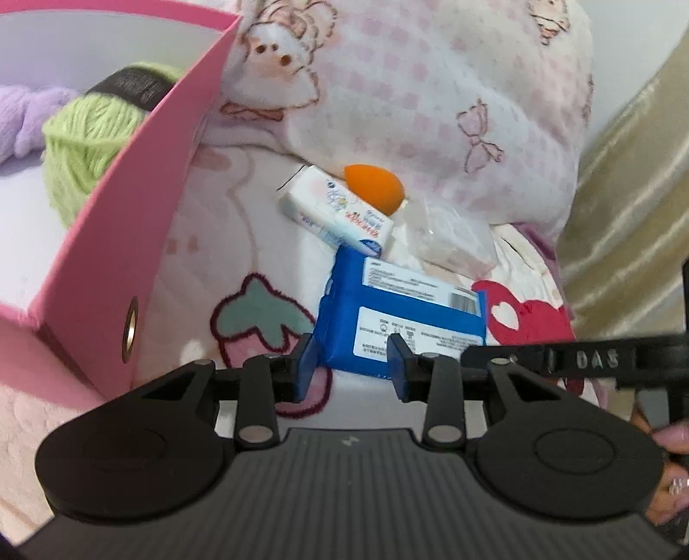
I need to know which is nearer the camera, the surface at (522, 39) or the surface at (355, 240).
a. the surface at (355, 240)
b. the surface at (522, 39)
a
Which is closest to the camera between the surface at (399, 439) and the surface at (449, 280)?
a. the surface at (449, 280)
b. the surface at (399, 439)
b
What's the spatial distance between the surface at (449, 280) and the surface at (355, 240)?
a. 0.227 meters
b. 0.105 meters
b
